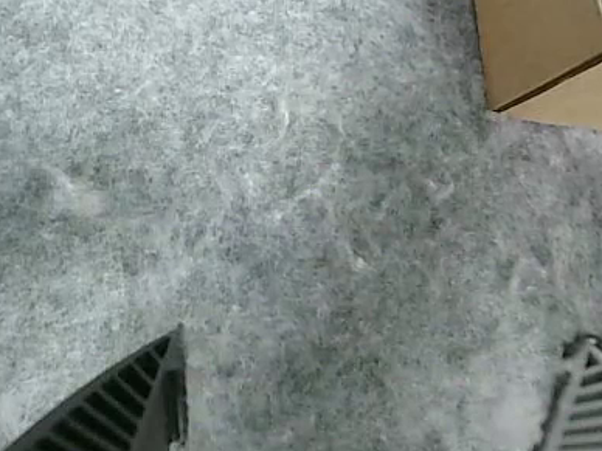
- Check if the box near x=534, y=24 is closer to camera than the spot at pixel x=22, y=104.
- No.
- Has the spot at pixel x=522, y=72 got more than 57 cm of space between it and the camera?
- No.
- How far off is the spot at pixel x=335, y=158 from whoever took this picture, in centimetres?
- Roughly 21.9 cm.
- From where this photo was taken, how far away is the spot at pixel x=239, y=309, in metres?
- Roughly 0.192 m.
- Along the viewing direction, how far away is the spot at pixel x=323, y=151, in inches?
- Roughly 8.6 in.
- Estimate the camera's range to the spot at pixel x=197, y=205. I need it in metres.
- Roughly 0.194 m.
